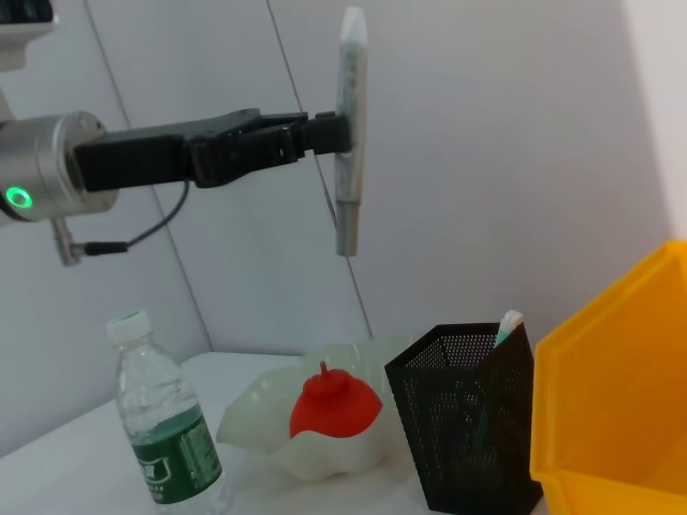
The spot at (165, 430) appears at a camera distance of 51 cm.
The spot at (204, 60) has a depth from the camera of 81 cm.
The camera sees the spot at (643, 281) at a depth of 44 cm.
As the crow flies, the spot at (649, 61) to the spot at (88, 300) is 79 cm.
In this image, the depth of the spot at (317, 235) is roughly 78 cm.
